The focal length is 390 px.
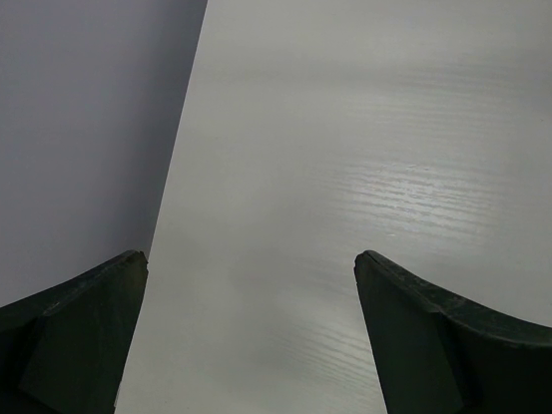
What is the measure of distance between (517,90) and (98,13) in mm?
246

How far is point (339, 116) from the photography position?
0.237 m

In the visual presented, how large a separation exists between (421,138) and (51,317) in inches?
7.79

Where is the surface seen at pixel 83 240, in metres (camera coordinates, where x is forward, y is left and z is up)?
(0.266, 0.134, -0.024)

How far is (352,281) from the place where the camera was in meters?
0.224

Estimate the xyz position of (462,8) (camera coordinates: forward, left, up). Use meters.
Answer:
(0.218, -0.103, 0.109)

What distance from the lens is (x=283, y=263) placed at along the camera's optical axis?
241 mm

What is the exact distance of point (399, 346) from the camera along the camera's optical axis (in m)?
0.103

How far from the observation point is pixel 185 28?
305mm

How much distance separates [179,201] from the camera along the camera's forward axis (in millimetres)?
274

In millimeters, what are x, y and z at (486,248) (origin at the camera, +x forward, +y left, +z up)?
(202, -108, -22)

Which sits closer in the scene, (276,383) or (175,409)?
(276,383)

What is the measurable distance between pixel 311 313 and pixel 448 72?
15.6 centimetres

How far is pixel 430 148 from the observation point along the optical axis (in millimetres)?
217

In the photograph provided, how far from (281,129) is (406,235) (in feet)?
0.329

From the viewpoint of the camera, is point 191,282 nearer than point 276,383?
No

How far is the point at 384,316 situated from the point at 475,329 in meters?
0.045

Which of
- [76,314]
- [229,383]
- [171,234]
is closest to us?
[76,314]

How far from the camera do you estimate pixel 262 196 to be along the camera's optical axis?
251 mm

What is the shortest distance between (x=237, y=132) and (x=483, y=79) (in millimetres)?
147

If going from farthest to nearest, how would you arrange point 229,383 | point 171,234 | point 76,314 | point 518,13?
point 171,234, point 229,383, point 518,13, point 76,314

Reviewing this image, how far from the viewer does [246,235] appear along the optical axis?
0.252 metres

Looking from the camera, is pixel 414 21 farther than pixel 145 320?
No
